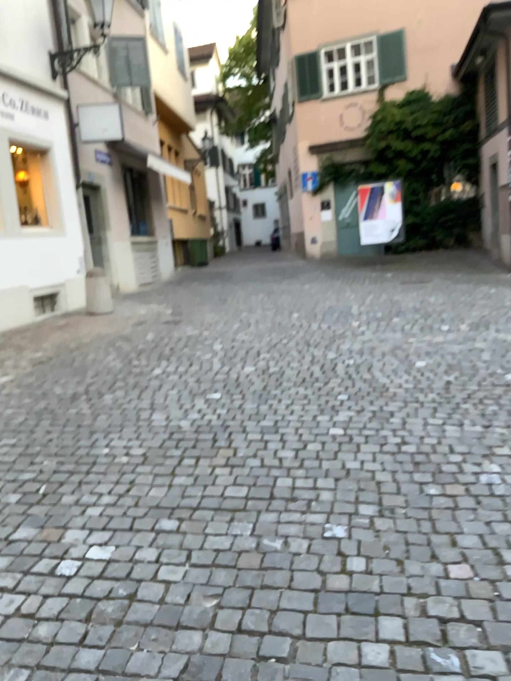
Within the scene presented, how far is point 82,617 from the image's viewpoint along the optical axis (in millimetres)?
1915

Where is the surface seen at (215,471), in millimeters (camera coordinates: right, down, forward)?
(-198, 705, 2930)

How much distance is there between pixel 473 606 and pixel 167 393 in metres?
2.72

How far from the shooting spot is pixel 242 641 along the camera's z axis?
1772mm

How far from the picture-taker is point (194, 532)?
238 cm

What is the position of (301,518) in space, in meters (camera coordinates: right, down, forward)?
(0.20, 0.79, 2.44)

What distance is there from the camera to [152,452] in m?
3.19

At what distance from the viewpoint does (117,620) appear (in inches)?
74.6

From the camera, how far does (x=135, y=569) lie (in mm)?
2152

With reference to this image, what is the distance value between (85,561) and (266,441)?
130cm

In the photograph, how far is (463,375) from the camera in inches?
170

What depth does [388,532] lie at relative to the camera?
2322mm

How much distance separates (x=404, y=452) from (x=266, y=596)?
53.5 inches

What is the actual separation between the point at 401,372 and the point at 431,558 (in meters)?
2.42

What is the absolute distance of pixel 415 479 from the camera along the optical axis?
2766 mm

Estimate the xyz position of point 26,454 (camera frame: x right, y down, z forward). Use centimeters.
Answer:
(-129, 69, 324)

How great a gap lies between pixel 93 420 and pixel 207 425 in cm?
78

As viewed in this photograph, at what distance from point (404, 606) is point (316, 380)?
2.53 metres
